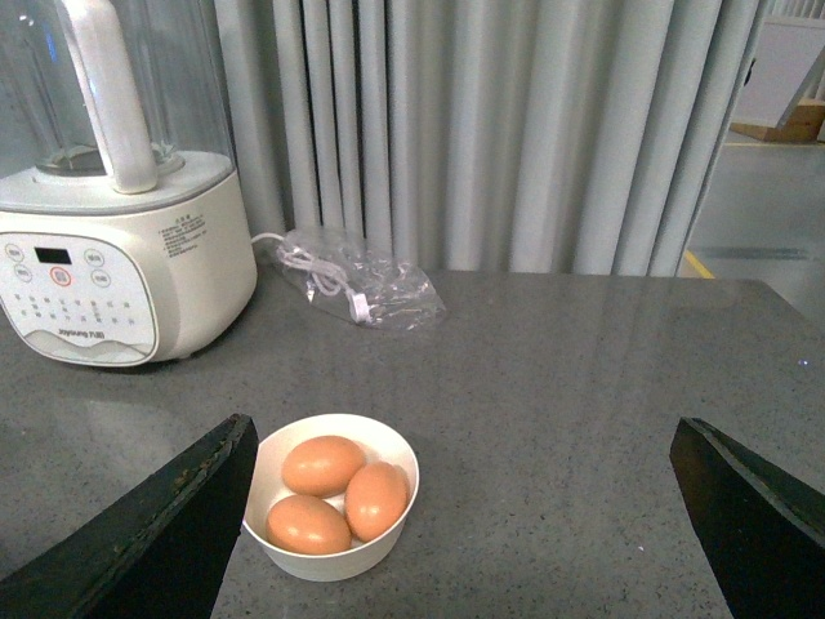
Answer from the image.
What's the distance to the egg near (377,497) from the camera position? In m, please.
Looks like 0.330 metres.
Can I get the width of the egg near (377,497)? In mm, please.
Best guess: 40 millimetres.
